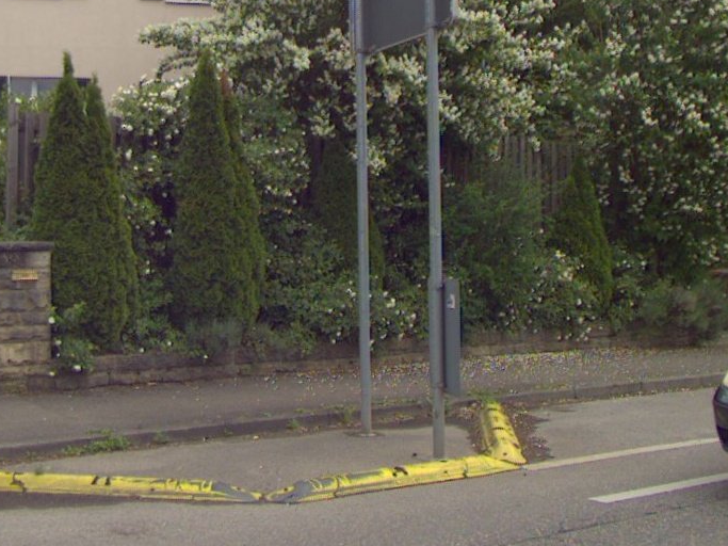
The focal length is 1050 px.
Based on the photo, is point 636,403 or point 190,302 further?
point 190,302

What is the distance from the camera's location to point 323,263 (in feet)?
36.8

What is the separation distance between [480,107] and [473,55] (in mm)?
796

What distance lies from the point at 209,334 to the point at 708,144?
7529 mm

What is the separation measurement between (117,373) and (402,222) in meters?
4.73

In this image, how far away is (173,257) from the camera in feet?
33.1

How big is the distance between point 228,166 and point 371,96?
7.36ft

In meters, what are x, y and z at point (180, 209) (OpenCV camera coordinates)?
(-1.78, -0.59, 10.12)

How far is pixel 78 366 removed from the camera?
355 inches

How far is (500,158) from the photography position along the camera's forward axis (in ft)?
41.5

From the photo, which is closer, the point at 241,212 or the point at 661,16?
the point at 241,212

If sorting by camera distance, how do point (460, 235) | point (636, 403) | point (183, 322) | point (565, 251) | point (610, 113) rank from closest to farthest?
1. point (636, 403)
2. point (183, 322)
3. point (460, 235)
4. point (565, 251)
5. point (610, 113)

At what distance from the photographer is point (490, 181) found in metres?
12.3

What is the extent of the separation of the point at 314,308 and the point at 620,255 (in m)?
5.23

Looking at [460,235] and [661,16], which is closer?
[460,235]

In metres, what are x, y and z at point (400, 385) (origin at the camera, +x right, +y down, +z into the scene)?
(0.28, 0.92, 9.33)

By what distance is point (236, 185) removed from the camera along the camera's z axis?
10.4 meters

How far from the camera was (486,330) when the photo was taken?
41.8 ft

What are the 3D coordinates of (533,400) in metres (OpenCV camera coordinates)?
(1.31, 0.97, 8.99)

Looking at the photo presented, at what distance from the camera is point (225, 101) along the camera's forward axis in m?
10.4

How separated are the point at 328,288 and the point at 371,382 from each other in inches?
87.0

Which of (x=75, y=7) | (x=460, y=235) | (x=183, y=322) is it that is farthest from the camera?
(x=75, y=7)

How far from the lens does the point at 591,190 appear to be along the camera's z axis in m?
14.6
